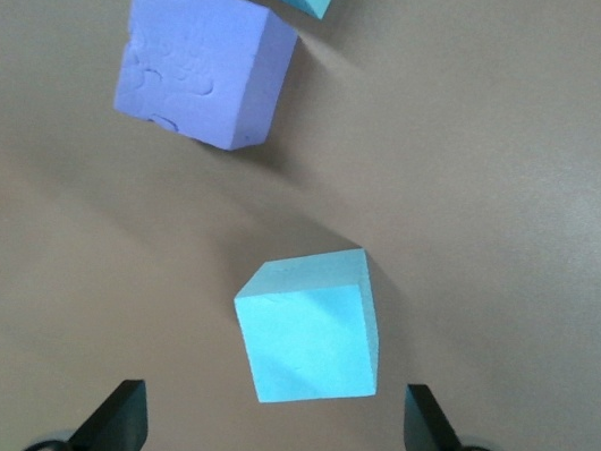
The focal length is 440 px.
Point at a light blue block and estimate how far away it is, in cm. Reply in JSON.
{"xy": [306, 315], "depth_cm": 20.7}
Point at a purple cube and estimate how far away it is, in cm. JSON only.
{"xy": [208, 53], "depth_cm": 18.4}
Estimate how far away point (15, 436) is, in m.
0.35
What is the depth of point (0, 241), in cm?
30.0
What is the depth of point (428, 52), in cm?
22.2
